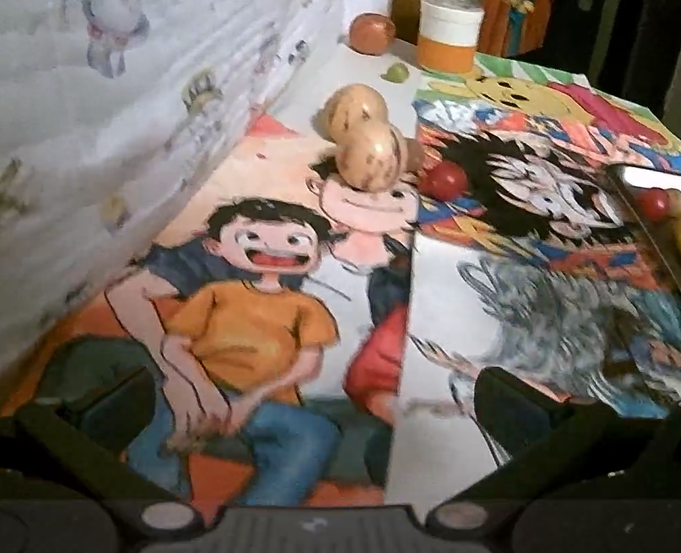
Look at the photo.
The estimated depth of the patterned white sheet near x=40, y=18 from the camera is 117 mm.
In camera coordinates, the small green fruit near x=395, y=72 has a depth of 566 mm.
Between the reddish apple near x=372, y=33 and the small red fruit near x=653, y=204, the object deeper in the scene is the reddish apple.
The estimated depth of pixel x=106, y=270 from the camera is 199 mm.
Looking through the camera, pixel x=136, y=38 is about 168 mm away.
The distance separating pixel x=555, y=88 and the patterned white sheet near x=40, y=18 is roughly 686 mm.
